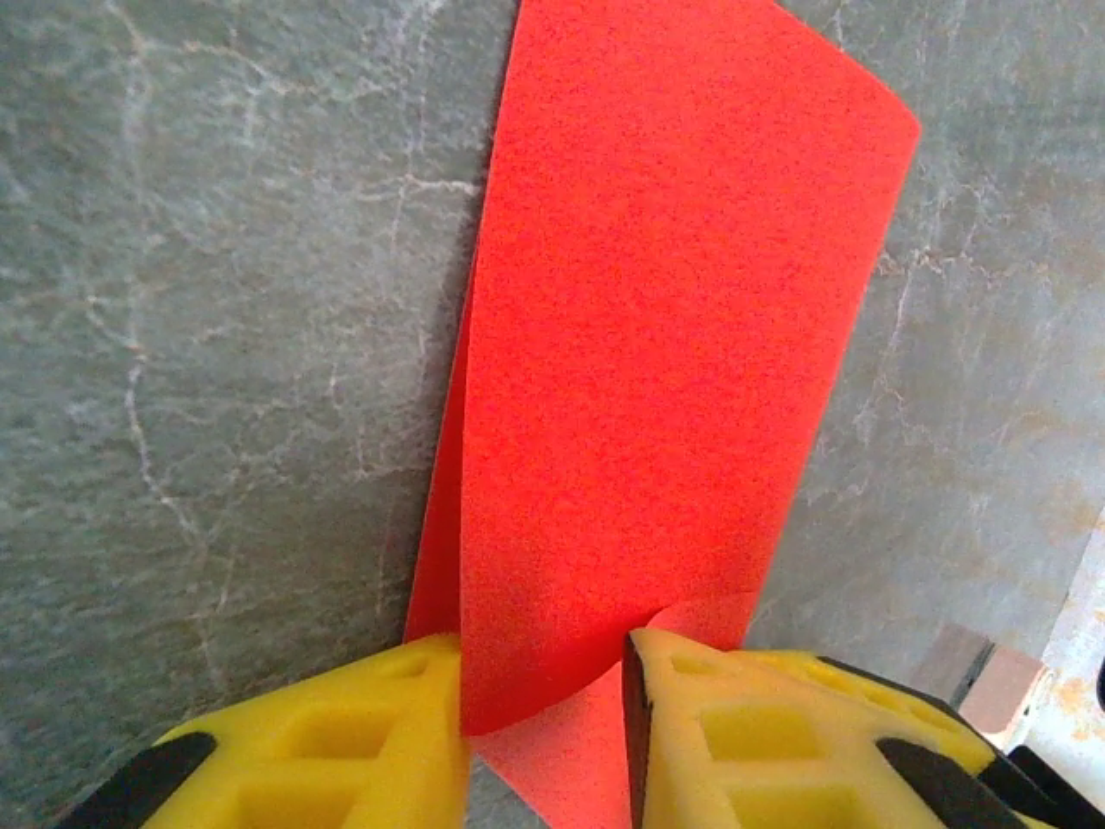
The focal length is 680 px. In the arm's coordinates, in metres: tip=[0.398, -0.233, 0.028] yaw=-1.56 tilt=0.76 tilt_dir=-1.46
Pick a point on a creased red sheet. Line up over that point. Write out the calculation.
Creased red sheet: pixel (700, 164)
Going straight down, the gripper lands at: (508, 634)
Offset right in the picture ≈ 0.042 m
Offset up in the picture ≈ 0.064 m
Picture right, in the arm's axes = (cos(yaw), sin(yaw)) = (cos(-1.56), sin(-1.56)) = (0.011, -1.000)
Picture up, in the arm's axes = (-sin(yaw), cos(yaw)) = (1.000, 0.011)
Move = offset right * picture right + offset up * picture up = 0.042 * (0.011, -1.000) + 0.064 * (1.000, 0.011) = (0.064, -0.041) m
Target = tip + move = (0.398, -0.233) + (0.064, -0.041) = (0.462, -0.274) m
Length of the move = sqrt(0.064^2 + (-0.041)^2) = 0.076 m
Lined up before moving (within 0.02 m)? 0.076 >= 0.02, so no
